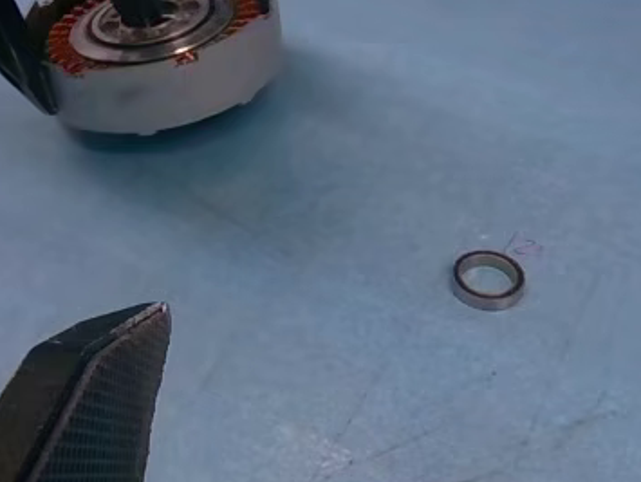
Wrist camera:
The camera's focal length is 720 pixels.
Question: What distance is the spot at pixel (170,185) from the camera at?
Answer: 27.2 centimetres

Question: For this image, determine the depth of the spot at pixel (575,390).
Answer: 20.0 centimetres

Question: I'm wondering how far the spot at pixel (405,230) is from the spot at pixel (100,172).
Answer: 12.2 centimetres

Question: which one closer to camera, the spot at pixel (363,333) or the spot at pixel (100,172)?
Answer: the spot at pixel (363,333)

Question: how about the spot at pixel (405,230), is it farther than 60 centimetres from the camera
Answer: no

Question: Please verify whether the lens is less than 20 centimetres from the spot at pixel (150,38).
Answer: no

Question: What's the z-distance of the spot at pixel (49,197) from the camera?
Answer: 27.1 centimetres

